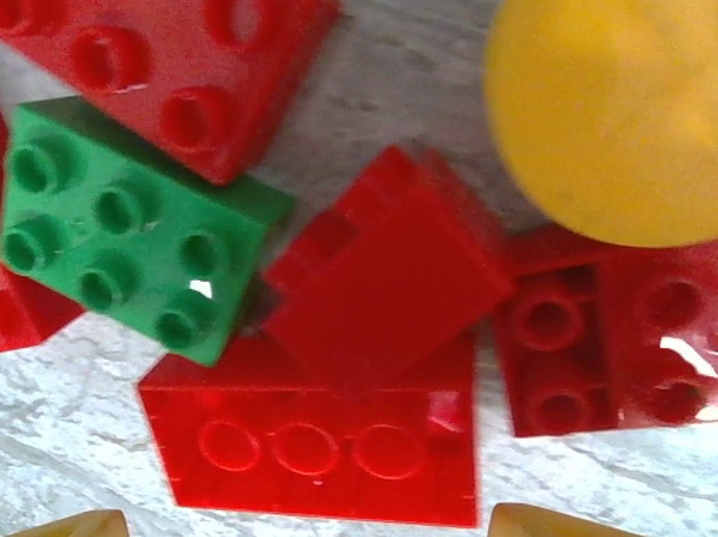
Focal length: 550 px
If the arm adds an item to the right end of the row formed by the small green brick @ (x=109, y=223) and the red lego @ (x=253, y=437), which one does it go next to, the small green brick @ (x=109, y=223) or the red lego @ (x=253, y=437)? -> the red lego
If the camera had to dodge the small green brick @ (x=109, y=223), which way should it dodge, left or right? -> right
Suppose the image were accidentally flipped horizontally. Would the red lego @ (x=253, y=437) then show up to the left or right of the glossy studded red brick @ (x=397, y=268)? -> right
With y measured upward from the image's bottom edge, which of the glossy studded red brick @ (x=397, y=268) or the red lego @ (x=253, y=437) comes first when sorting by y descending? -> the glossy studded red brick
